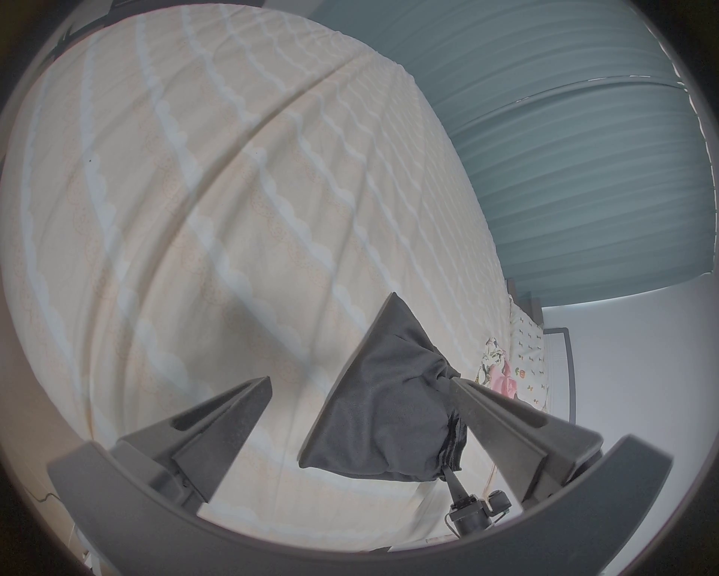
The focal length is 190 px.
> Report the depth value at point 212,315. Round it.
Maybe 11cm.
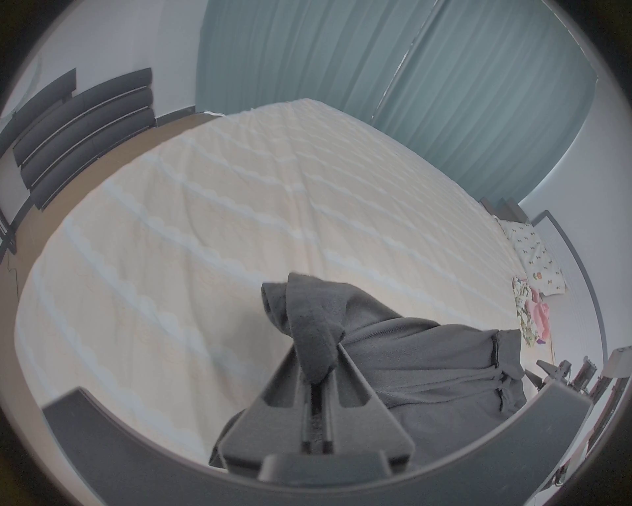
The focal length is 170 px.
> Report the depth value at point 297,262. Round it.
Maybe 18cm.
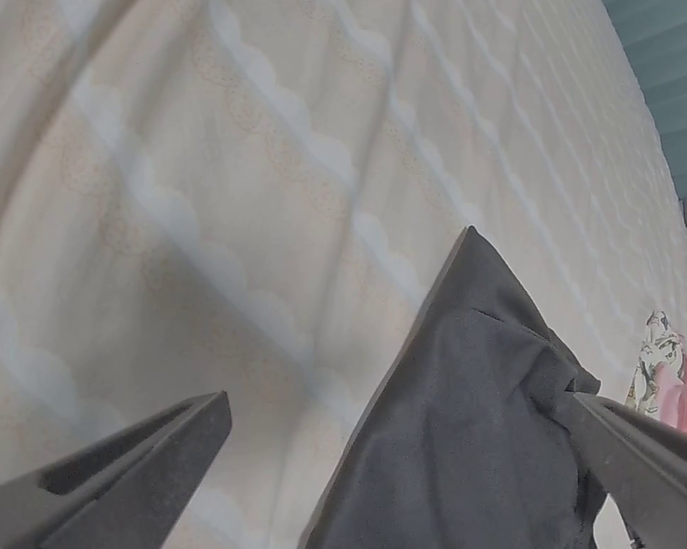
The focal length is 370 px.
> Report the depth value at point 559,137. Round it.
Maybe 35cm.
